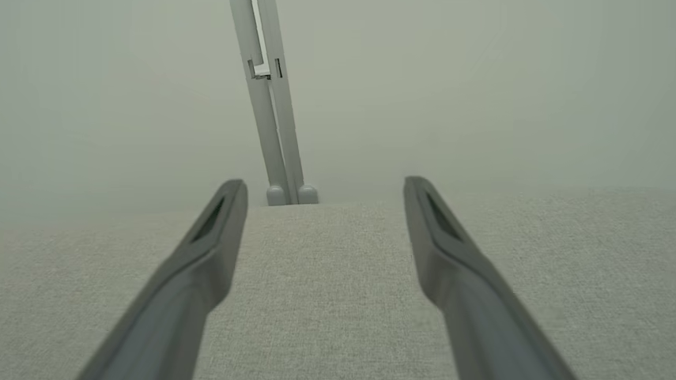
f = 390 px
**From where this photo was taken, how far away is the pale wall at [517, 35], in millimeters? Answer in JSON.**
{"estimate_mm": 653}

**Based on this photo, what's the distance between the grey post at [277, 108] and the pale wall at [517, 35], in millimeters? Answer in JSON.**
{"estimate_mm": 438}

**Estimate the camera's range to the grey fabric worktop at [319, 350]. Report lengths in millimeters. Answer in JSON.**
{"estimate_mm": 289}

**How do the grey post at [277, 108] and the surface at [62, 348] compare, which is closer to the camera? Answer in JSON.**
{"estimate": "surface at [62, 348]"}

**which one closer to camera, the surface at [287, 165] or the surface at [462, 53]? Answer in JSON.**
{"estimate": "surface at [462, 53]"}

